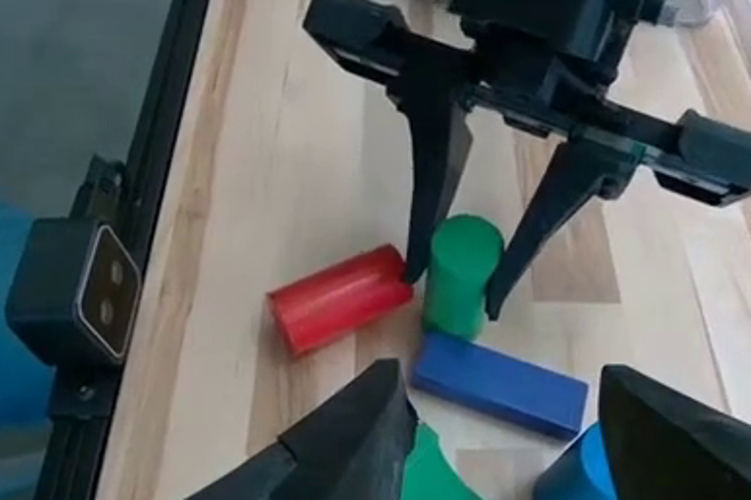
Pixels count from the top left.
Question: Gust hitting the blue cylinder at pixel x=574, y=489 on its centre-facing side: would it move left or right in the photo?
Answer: right

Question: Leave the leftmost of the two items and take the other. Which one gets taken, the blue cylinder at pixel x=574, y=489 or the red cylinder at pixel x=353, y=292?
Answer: the blue cylinder

